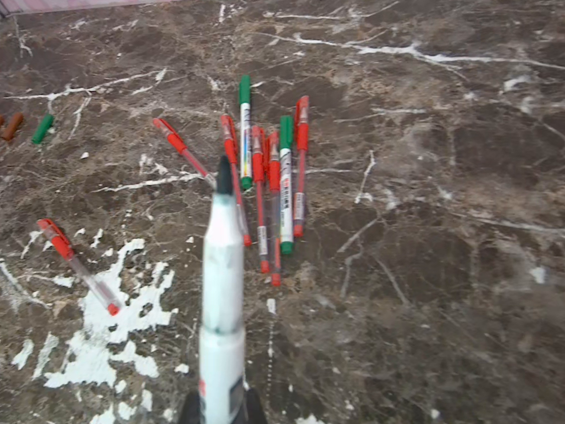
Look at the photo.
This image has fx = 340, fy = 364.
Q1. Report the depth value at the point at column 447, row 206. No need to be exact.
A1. 31 centimeters

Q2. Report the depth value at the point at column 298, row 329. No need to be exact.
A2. 28 centimeters

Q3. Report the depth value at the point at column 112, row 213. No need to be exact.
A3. 34 centimeters

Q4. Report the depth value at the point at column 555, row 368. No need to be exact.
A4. 26 centimeters

